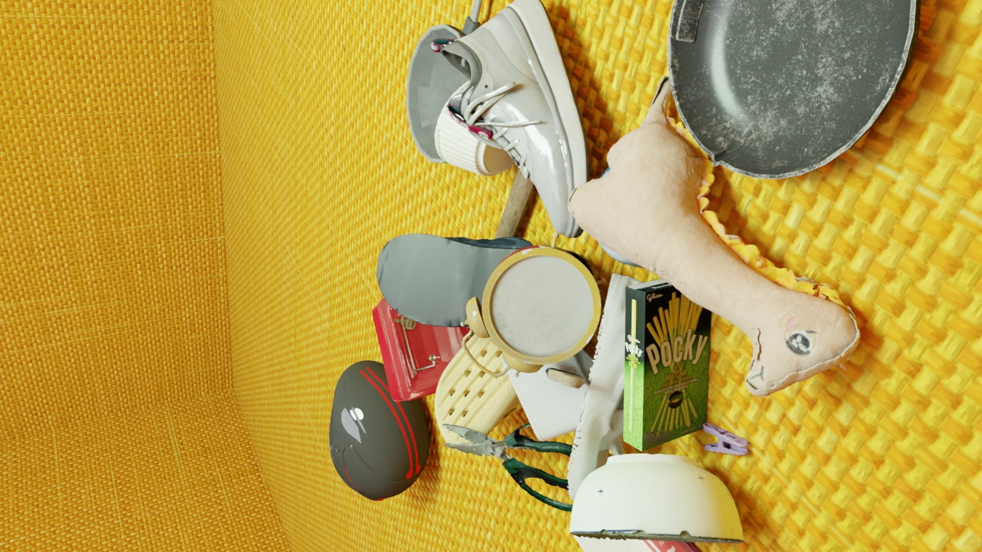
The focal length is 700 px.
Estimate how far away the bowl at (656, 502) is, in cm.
64.5
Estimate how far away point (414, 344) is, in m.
1.00
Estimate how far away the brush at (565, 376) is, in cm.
70.4
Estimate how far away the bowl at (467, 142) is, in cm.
82.2
